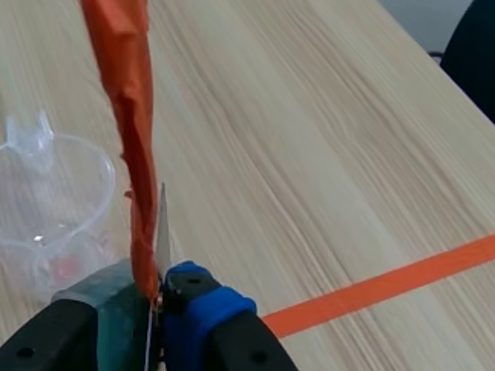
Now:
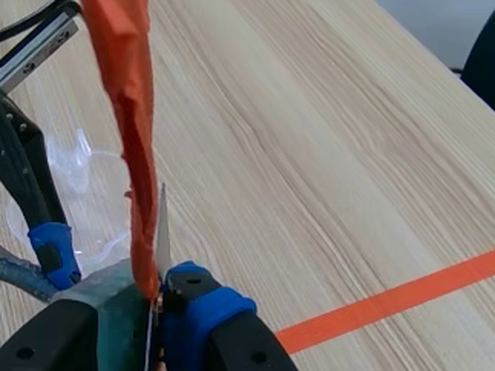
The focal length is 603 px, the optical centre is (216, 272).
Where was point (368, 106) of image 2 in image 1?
[344, 91]
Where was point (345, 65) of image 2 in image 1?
[323, 46]
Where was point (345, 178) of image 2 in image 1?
[317, 166]
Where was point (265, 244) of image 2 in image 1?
[233, 232]
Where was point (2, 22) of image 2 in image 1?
out of view
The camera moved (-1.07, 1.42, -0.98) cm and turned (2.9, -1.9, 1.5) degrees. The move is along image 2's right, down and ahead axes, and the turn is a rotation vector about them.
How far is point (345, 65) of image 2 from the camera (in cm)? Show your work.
Same point in image 1: (323, 46)
Lens distortion: small
Without the rotation = (323, 46) rotated by (-2.9, 1.9, -1.5) degrees = (336, 76)
Disparity in y = 76 - 65 = 11 px
Pixels from centre = 76 - 272 = -196 px
Depth = (focal length * move down - pixels from centre * move ahead) / disparity = (603 * 1.42 - (-196) * (-0.98)) / 11 = (856.26 - 192.08) / 11 = 664.18 / 11 = 60.4 cm
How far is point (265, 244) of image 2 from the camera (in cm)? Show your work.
Same point in image 1: (233, 232)
Lens distortion: small
Without the rotation = (233, 232) rotated by (-2.9, 1.9, -1.5) degrees = (252, 262)
Disparity in y = 262 - 244 = 18 px
Pixels from centre = 262 - 272 = -10 px
Depth = (focal length * move down - pixels from centre * move ahead) / disparity = (603 * 1.42 - (-10) * (-0.98)) / 18 = (856.26 - 9.8) / 18 = 846.46 / 18 = 47.0 cm
